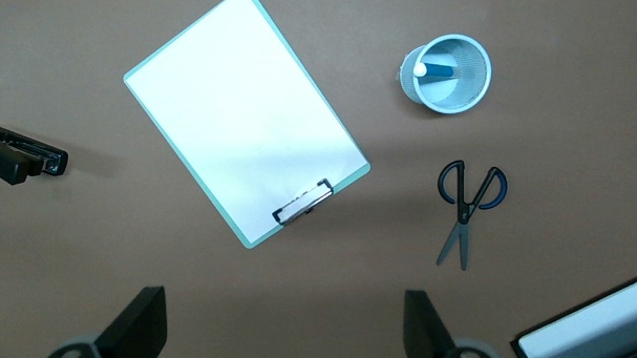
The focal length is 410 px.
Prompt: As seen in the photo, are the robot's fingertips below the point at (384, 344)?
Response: no

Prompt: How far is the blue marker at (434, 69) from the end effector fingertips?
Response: 38.1 cm

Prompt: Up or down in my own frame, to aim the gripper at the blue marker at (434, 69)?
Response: up

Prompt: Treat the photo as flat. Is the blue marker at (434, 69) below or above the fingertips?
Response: above

